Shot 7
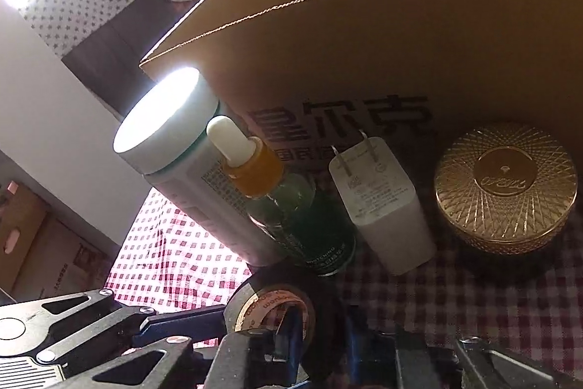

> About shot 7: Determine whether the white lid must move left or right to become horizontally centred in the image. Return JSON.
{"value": "right"}
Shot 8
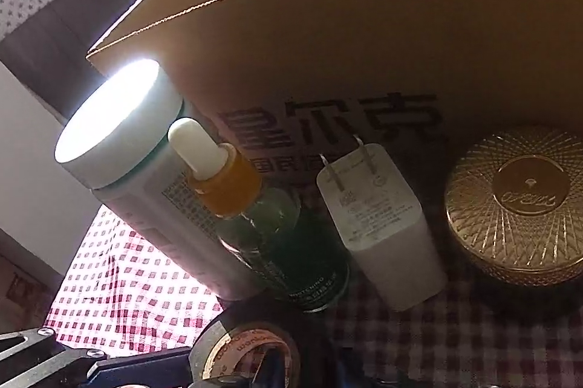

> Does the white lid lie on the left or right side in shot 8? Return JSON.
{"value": "left"}
